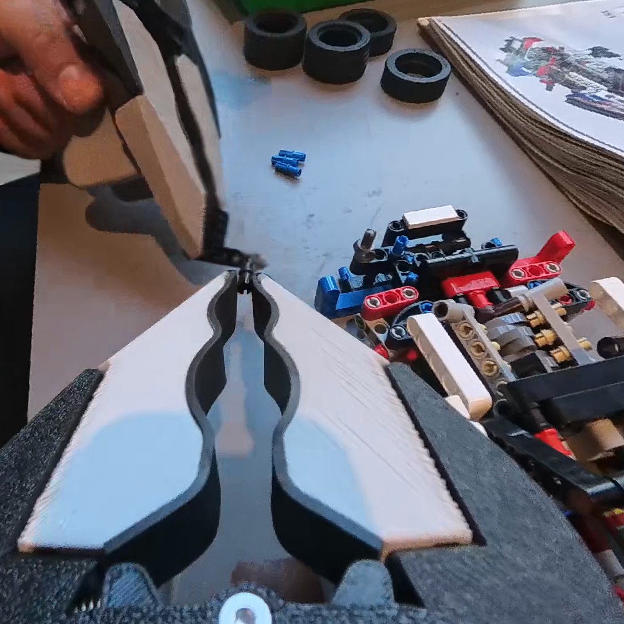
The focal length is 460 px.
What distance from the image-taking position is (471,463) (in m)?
0.079

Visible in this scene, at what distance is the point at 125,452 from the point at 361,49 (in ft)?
1.032

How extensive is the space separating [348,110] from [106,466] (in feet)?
0.961

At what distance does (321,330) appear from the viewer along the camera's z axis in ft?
0.357

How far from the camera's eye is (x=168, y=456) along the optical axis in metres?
0.073

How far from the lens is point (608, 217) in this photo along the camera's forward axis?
0.851 ft

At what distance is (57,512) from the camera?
0.062 meters

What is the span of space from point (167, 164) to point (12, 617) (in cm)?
16.0

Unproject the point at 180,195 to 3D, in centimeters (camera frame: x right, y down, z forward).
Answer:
(-5.4, -4.7, 18.1)

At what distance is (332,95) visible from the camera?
318 millimetres

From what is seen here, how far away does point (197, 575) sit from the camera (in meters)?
0.150

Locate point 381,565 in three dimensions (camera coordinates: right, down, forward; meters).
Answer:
(0.009, 0.034, 0.063)

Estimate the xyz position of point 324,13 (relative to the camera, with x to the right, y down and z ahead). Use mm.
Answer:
(5, -240, 382)

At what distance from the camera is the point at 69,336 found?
0.639ft

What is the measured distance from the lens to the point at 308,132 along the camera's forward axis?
0.963 feet
